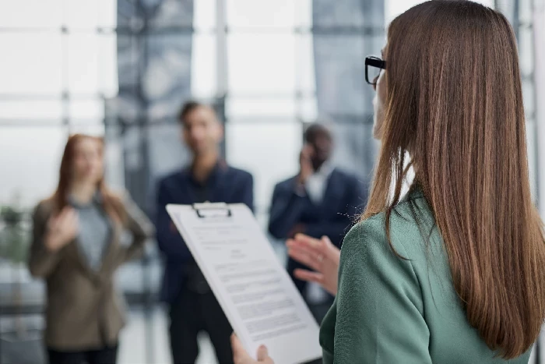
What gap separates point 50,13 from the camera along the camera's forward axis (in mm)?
5824

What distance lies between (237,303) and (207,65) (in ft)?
15.1

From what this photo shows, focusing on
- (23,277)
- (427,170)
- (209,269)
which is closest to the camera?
(427,170)

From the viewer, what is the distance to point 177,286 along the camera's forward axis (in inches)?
121

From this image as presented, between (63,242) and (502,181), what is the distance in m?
2.69

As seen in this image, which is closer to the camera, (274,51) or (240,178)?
(240,178)

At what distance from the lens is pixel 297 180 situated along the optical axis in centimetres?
397

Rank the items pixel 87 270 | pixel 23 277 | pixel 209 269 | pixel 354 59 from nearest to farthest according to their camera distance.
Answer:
1. pixel 209 269
2. pixel 87 270
3. pixel 354 59
4. pixel 23 277

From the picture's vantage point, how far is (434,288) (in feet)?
2.74

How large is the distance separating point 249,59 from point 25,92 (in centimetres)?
233

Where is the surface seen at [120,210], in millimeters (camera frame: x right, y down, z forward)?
(-830, 157, 3365)

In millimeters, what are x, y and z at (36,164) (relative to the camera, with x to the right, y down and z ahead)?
(-2513, -190, 6566)

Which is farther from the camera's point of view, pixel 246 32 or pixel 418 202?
pixel 246 32

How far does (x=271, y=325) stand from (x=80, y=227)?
2195mm

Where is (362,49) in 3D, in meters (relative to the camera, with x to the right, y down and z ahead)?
(0.81, -1.19, 5.56)

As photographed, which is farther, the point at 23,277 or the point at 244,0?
the point at 23,277

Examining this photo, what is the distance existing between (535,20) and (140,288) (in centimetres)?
481

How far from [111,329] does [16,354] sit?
7.45 feet

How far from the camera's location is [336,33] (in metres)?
5.61

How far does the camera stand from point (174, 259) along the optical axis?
312 cm

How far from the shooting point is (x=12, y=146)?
6.48 meters

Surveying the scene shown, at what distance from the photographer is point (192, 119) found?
3387mm

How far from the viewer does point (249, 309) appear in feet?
4.24
